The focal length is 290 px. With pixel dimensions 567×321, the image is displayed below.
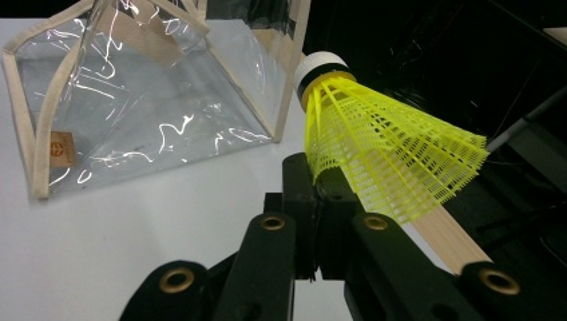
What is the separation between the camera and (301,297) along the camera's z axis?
10.14 inches

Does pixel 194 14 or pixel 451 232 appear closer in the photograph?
pixel 194 14

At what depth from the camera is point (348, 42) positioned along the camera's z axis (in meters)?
1.524

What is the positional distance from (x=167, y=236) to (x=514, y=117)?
1.673 meters

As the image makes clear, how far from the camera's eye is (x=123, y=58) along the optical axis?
365 millimetres

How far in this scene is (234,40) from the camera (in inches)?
19.31

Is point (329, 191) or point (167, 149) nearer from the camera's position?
point (329, 191)

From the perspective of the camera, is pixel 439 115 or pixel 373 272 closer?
pixel 373 272

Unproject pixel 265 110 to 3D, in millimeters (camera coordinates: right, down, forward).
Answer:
(-24, -67, 393)

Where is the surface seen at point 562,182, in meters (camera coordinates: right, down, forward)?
(1.140, 0.092, 1.179)

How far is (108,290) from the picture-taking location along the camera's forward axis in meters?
0.220

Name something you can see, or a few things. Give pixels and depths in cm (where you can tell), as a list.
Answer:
- yellow shuttlecock (380, 149)
- small brown label (63, 149): 25.4 cm

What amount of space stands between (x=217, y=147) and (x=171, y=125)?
6.0cm

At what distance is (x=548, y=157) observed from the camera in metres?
1.192

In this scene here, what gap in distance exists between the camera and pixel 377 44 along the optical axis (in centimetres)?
156.8

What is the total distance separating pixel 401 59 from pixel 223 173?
1705 mm

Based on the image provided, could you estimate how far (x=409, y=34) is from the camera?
160.2cm

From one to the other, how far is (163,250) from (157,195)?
56 millimetres
